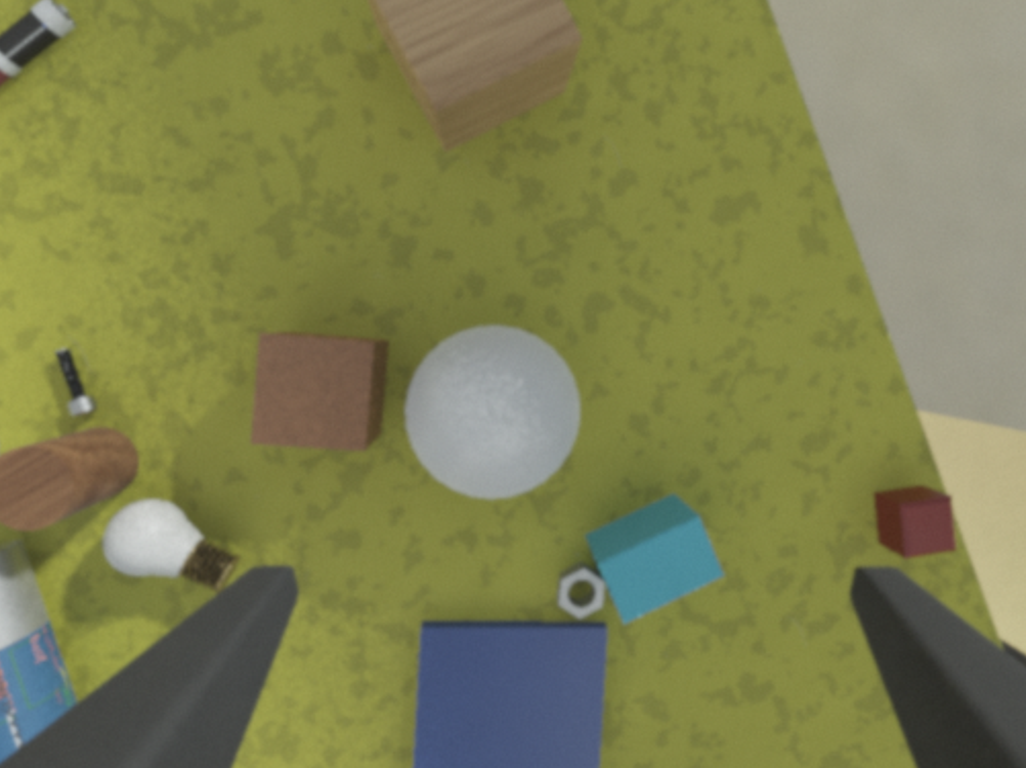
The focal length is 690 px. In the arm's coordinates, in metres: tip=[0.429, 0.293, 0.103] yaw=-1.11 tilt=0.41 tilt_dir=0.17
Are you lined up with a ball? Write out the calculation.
Ball: at (492, 412)
Going straight down, the gripper lands at: (528, 447)
Error right in the picture: about -0.010 m
Error up in the picture: about 0.011 m
Picture right, in the arm's axes = (cos(yaw), sin(yaw)) = (cos(-1.11), sin(-1.11)) = (0.445, -0.896)
Picture up, in the arm's axes = (-sin(yaw), cos(yaw)) = (0.896, 0.445)
Move = error right * picture right + error up * picture up = -0.010 * (0.445, -0.896) + 0.011 * (0.896, 0.445) = (0.005, 0.014) m
New position = tip + move = (0.429, 0.293) + (0.005, 0.014) = (0.434, 0.307) m
Distance to move = sqrt(0.005^2 + 0.014^2) = 0.015 m
Lined up (within 0.02 m)? 0.015 < 0.02, so yes
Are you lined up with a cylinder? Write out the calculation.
Cylinder: at (58, 478)
Going straight down, the gripper lands at: (528, 447)
Error right in the picture: about -0.138 m
Error up in the picture: about -0.010 m
Picture right, in the arm's axes = (cos(yaw), sin(yaw)) = (cos(-1.11), sin(-1.11)) = (0.445, -0.896)
Picture up, in the arm's axes = (-sin(yaw), cos(yaw)) = (0.896, 0.445)
Move = error right * picture right + error up * picture up = -0.138 * (0.445, -0.896) + (-0.010) * (0.896, 0.445) = (-0.070, 0.119) m
New position = tip + move = (0.429, 0.293) + (-0.070, 0.119) = (0.359, 0.412) m
Distance to move = sqrt((-0.070)^2 + 0.119^2) = 0.138 m
Lined up (within 0.02 m)? 0.138 >= 0.02, so no
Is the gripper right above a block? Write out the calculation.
Block: at (654, 556)
Going straight down, the gripper lands at: (528, 447)
Error right in the picture: about 0.044 m
Error up in the picture: about -0.042 m
Picture right, in the arm's axes = (cos(yaw), sin(yaw)) = (cos(-1.11), sin(-1.11)) = (0.445, -0.896)
Picture up, in the arm's axes = (-sin(yaw), cos(yaw)) = (0.896, 0.445)
Move = error right * picture right + error up * picture up = 0.044 * (0.445, -0.896) + (-0.042) * (0.896, 0.445) = (-0.018, -0.058) m
New position = tip + move = (0.429, 0.293) + (-0.018, -0.058) = (0.411, 0.235) m
Distance to move = sqrt((-0.018)^2 + (-0.058)^2) = 0.061 m
Lined up (within 0.02 m)? 0.061 >= 0.02, so no
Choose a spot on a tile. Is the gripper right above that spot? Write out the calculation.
Tile: at (508, 715)
Going straight down, the gripper lands at: (528, 447)
Error right in the picture: about -0.005 m
Error up in the picture: about -0.108 m
Picture right, in the arm's axes = (cos(yaw), sin(yaw)) = (cos(-1.11), sin(-1.11)) = (0.445, -0.896)
Picture up, in the arm's axes = (-sin(yaw), cos(yaw)) = (0.896, 0.445)
Move = error right * picture right + error up * picture up = -0.005 * (0.445, -0.896) + (-0.108) * (0.896, 0.445) = (-0.099, -0.044) m
New position = tip + move = (0.429, 0.293) + (-0.099, -0.044) = (0.330, 0.249) m
Distance to move = sqrt((-0.099)^2 + (-0.044)^2) = 0.108 m
Lined up (within 0.02 m)? 0.108 >= 0.02, so no
